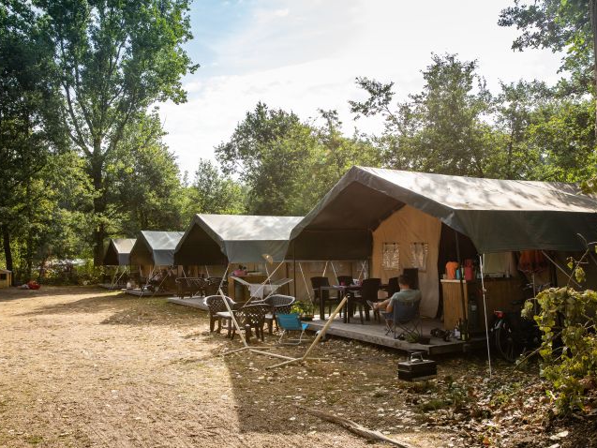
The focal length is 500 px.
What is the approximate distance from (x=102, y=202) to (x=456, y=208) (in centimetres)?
2891

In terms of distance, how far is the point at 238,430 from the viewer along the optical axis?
445 centimetres

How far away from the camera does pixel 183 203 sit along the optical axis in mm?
33037

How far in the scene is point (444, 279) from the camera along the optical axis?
8.18 metres

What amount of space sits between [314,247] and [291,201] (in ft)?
60.7

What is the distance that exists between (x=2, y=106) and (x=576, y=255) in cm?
2765

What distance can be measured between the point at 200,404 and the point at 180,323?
6907 millimetres

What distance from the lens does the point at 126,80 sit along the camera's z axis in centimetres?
2812

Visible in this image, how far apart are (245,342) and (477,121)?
17.2m

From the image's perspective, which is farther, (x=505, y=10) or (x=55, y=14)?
(x=55, y=14)

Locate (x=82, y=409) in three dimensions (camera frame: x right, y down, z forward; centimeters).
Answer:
(-223, 192, 515)

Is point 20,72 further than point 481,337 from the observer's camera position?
Yes

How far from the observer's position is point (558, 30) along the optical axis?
14390mm

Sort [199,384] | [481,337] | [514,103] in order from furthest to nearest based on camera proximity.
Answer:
[514,103] > [481,337] > [199,384]

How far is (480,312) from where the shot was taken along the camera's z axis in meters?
7.87

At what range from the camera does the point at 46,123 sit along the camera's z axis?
26.3m

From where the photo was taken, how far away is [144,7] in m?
27.8

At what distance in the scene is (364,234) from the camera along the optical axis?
1199 centimetres

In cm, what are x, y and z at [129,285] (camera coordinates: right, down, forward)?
(-757, 276, 2236)

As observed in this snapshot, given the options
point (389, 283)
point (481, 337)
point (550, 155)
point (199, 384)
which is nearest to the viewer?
point (199, 384)

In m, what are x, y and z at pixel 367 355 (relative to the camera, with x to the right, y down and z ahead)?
(1.07, 2.03, 7.74)

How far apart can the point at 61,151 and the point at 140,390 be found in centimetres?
2461

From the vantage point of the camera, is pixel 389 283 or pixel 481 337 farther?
pixel 389 283
